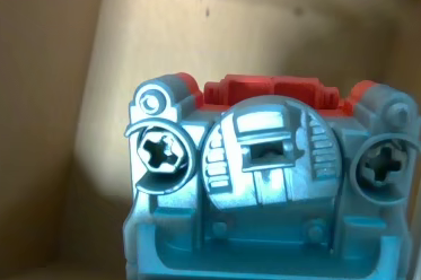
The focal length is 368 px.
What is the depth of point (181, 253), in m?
0.070
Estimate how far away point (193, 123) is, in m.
0.069
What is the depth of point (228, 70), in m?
0.219
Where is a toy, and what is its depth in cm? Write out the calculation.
Position in the image: (269, 206)
Edge pixels: (124, 228), (408, 232)
Size in pixels = sqrt((408 - 124)**2 + (232 - 228)**2) = 284 px
Real size ~ 5.4 cm
Distance = focal length * real size / size in pixels = 368 * 5.4 / 284 = 7.0 cm
